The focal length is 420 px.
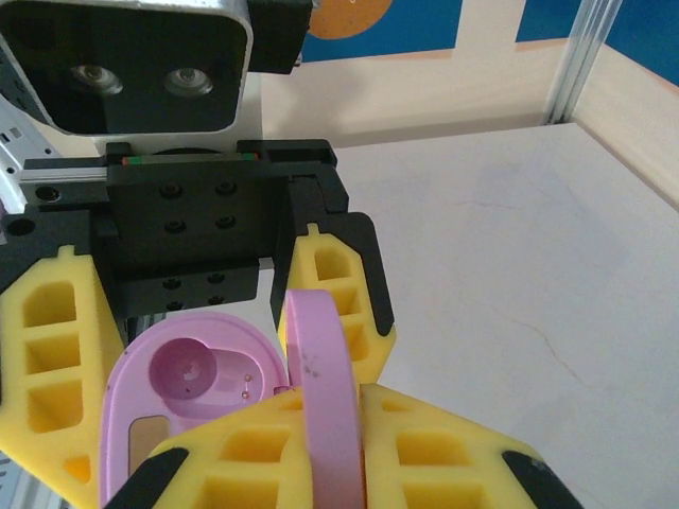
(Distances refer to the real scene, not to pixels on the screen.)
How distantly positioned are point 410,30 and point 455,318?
18.24 inches

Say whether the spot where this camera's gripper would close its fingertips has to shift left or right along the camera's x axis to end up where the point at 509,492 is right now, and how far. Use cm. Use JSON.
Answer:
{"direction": "right", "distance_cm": 2.1}

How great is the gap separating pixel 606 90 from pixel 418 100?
31.6 centimetres

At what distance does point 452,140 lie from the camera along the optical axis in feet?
2.383

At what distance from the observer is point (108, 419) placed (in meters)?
0.088

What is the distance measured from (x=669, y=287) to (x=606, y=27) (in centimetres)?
45.6

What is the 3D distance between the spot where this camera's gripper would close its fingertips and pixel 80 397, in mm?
61

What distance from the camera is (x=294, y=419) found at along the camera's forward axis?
7.3 centimetres

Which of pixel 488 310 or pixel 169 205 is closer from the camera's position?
pixel 169 205

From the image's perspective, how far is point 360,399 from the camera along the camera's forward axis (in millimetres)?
81

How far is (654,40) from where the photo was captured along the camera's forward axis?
23.86 inches

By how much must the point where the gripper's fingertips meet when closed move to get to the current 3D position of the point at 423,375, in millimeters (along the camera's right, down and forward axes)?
(86, 90, 329)

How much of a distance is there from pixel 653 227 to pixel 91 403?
68.4 centimetres

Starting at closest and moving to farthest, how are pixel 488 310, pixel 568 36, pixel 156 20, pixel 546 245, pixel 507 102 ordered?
pixel 156 20
pixel 488 310
pixel 546 245
pixel 568 36
pixel 507 102

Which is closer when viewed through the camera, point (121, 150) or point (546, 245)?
point (121, 150)

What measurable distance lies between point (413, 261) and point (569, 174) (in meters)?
0.325

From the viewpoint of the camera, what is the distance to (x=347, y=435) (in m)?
0.063

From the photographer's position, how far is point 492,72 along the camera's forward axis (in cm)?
73.1

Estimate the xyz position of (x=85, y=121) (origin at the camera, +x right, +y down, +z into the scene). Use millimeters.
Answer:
(-57, -30, 93)

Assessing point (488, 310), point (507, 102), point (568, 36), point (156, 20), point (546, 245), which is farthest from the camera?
point (507, 102)

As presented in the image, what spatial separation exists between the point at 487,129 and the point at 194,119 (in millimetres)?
821

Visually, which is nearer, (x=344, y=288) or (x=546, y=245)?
(x=344, y=288)

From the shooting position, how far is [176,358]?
9.8 cm

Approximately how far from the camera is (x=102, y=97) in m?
0.087

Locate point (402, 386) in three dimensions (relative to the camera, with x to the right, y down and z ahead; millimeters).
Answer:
(65, 132, 415)

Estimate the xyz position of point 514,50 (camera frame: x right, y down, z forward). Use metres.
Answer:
(0.303, -0.350, 0.708)

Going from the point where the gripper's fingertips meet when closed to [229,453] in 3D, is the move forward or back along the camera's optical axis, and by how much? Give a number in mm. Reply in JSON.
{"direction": "back", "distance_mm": 28}
